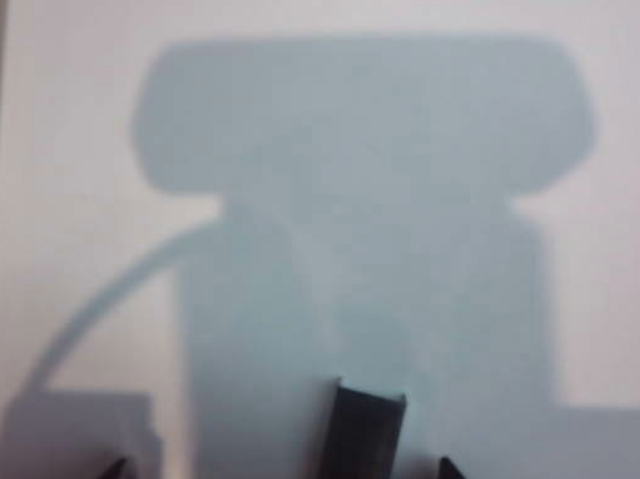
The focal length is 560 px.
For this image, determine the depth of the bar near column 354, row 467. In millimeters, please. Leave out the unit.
101

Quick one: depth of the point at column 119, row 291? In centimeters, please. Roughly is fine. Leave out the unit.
11

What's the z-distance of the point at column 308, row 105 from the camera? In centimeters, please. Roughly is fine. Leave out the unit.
10

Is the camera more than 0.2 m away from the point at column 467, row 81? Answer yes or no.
no

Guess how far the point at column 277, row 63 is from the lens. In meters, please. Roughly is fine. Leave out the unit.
0.11

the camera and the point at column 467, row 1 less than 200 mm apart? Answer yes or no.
yes

